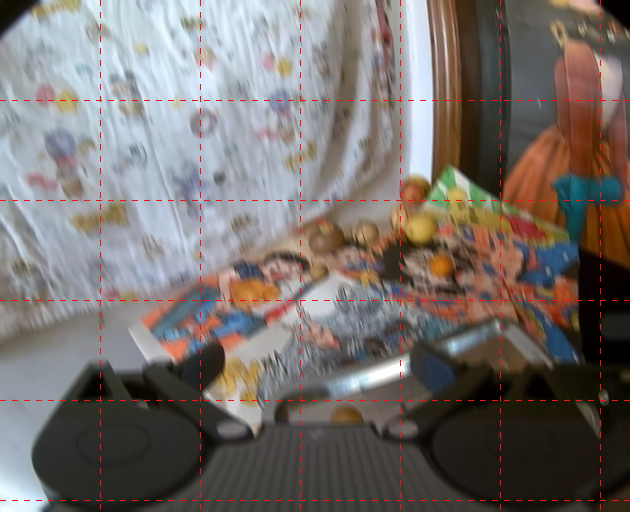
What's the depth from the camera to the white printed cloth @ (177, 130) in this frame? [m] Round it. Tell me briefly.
Maybe 0.29 m.
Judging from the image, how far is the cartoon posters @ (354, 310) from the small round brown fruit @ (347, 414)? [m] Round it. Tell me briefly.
~0.16 m
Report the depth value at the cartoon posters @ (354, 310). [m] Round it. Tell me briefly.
Roughly 0.36 m from the viewpoint.
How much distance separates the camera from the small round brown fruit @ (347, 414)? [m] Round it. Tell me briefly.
Approximately 0.22 m.
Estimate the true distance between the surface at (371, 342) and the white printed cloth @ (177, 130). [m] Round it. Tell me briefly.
~0.34 m
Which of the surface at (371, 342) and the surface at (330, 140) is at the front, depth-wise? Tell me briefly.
The surface at (371, 342) is closer to the camera.
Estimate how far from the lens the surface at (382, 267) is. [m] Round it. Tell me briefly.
Roughly 0.46 m from the viewpoint.
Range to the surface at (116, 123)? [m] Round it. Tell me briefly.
Approximately 0.24 m.
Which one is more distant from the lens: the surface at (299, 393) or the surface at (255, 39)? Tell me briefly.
It would be the surface at (255, 39).
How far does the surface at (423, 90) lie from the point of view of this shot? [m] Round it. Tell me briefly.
About 0.62 m.
